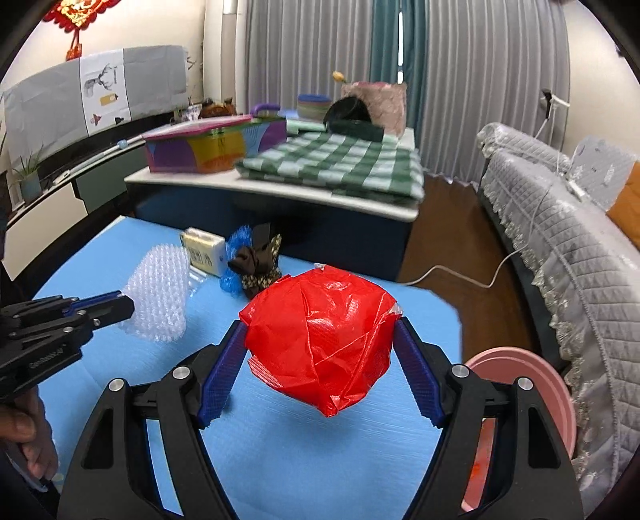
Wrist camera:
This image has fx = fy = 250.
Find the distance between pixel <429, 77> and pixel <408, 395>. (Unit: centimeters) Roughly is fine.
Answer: Pixel <429, 77> and pixel <408, 395> are 206 cm apart.
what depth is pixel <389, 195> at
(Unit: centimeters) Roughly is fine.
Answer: The distance from the camera to pixel <389, 195> is 27 cm.
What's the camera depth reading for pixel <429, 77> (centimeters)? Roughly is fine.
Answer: Pixel <429, 77> is at a depth of 134 cm.
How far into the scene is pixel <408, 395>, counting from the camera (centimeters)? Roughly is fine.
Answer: From the viewpoint of this photo, pixel <408, 395> is 20 cm away.
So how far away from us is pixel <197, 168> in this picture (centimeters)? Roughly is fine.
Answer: Pixel <197, 168> sits 36 cm from the camera.
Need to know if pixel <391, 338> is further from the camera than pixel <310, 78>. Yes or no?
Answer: no
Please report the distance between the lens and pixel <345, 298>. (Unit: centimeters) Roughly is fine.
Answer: The z-distance from the camera to pixel <345, 298> is 12 cm.
